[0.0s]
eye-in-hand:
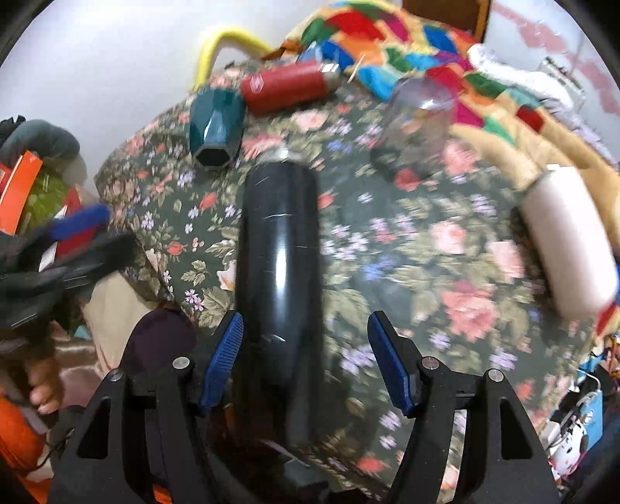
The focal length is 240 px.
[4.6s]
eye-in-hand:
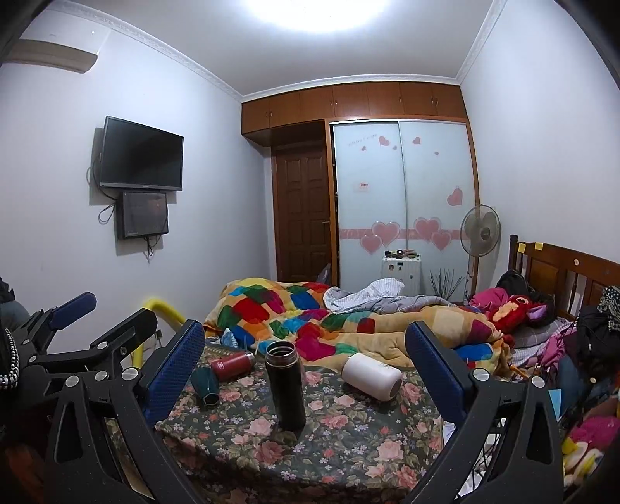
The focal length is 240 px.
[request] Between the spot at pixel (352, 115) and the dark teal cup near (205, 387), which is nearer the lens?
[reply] dark teal cup near (205, 387)
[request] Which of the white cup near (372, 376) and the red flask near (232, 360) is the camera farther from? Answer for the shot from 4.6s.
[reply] red flask
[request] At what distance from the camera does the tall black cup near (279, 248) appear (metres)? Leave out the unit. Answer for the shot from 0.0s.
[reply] 0.151
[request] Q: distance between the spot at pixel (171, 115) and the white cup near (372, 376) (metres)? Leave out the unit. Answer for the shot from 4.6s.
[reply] 2.098
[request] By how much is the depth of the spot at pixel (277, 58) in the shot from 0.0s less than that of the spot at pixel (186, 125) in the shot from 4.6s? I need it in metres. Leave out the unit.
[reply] 1.054
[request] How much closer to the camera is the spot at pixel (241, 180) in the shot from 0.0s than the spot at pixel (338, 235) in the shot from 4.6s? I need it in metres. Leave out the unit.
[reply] 2.208
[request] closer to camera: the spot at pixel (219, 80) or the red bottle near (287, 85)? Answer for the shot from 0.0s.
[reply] red bottle near (287, 85)
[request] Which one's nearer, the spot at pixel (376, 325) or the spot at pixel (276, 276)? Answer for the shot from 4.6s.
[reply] spot at pixel (376, 325)
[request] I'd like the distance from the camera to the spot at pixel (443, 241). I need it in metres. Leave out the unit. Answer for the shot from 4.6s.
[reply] 2.105
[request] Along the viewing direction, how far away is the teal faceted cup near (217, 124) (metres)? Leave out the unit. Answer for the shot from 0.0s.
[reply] 0.215
